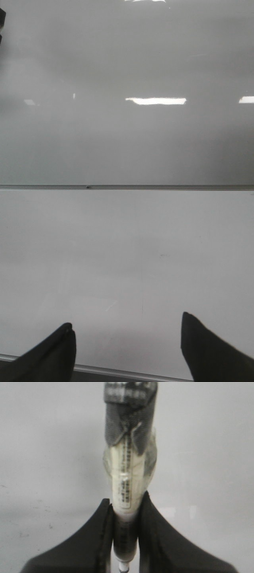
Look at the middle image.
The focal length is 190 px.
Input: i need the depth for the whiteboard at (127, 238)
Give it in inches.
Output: 11.0 inches.
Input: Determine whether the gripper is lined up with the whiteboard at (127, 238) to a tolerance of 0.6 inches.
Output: No.
